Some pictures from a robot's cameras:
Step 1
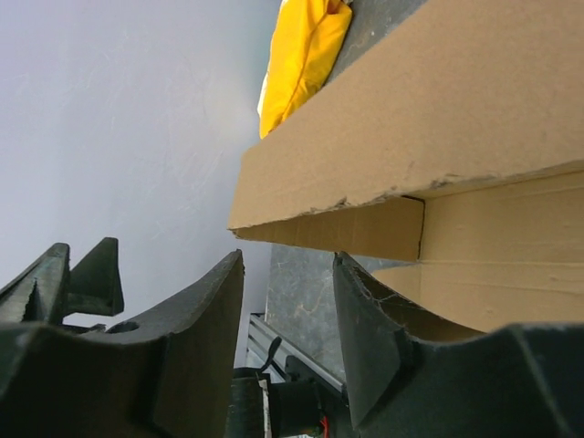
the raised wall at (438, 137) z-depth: 3.7 inches
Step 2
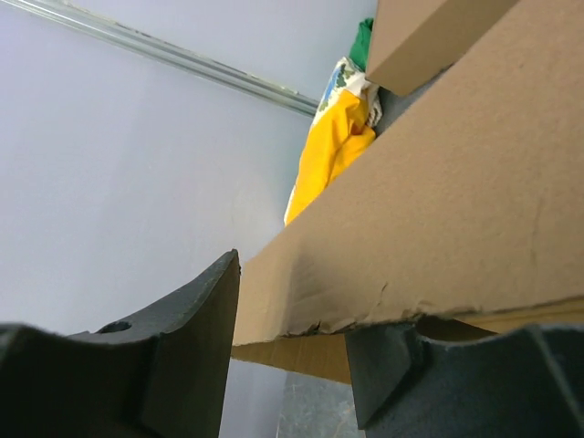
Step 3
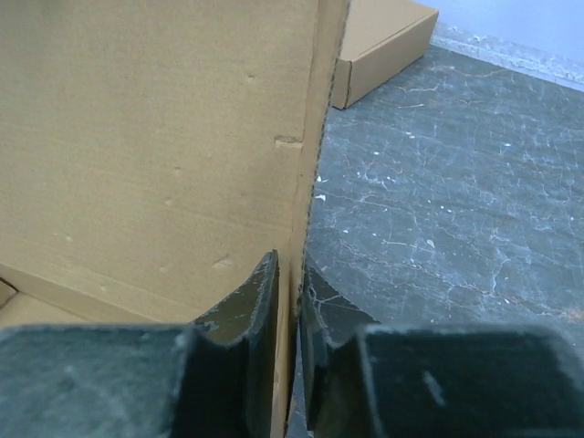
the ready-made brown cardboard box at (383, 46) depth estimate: 16.3 inches
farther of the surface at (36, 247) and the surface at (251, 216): The surface at (36, 247)
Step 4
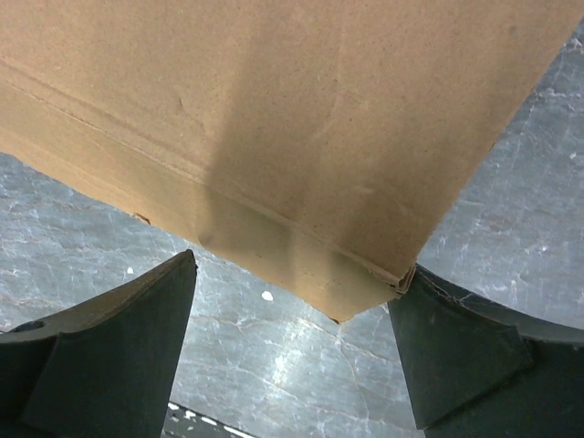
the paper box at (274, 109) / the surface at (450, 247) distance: 5.6 inches
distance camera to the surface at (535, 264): 7.4 inches
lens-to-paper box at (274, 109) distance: 3.7 inches
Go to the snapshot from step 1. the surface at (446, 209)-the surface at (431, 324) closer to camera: The surface at (431, 324)
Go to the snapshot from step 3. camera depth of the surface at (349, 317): 3.2 inches
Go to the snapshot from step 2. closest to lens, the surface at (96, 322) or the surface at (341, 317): The surface at (341, 317)
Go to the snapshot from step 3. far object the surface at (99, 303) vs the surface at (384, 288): The surface at (384, 288)
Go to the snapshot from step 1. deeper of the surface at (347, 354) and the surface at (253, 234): The surface at (253, 234)
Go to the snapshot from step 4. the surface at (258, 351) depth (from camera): 10.1 inches
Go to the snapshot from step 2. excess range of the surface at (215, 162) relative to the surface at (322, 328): 25.5 inches
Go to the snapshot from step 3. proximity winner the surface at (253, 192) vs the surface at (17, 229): The surface at (253, 192)
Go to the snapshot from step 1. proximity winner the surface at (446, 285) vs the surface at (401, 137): The surface at (401, 137)
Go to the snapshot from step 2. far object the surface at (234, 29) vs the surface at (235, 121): The surface at (235, 121)
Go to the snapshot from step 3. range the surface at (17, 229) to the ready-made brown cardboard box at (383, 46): 15.8 inches
